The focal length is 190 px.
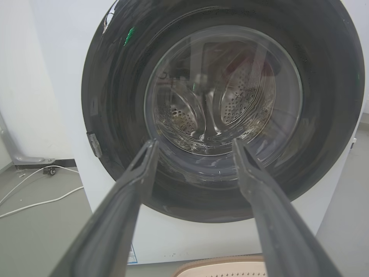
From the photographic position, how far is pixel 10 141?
1.013 m

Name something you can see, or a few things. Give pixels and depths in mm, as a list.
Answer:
- door (116, 114): 339 mm

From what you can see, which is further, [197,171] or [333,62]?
[197,171]

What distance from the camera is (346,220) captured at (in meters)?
0.660

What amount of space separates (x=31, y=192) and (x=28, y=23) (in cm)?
74.9

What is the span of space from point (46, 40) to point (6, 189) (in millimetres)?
1013

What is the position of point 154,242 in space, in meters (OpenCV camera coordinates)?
(-0.081, 0.279, 0.516)

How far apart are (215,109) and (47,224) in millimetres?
803

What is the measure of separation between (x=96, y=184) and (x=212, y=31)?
0.385 m

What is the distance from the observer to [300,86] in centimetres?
32.4

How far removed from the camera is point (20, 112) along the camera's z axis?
948 mm

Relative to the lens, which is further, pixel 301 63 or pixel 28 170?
pixel 28 170

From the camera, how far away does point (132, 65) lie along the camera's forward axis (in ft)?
1.009

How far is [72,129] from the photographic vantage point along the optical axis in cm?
37.0

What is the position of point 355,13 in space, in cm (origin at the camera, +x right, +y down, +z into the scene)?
(29.0, -21.3, 27.8)

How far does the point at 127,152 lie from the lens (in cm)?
36.9

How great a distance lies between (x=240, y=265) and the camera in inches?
17.34

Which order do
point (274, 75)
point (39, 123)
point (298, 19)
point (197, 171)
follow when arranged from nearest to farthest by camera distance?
1. point (298, 19)
2. point (274, 75)
3. point (197, 171)
4. point (39, 123)
